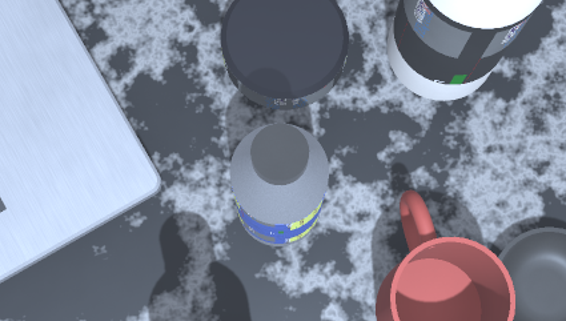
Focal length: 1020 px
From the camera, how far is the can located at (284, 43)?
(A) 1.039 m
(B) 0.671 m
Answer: (B)
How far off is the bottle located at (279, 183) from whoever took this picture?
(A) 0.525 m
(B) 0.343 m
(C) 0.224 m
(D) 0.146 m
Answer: (A)
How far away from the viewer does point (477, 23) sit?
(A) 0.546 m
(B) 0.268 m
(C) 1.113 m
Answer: (A)
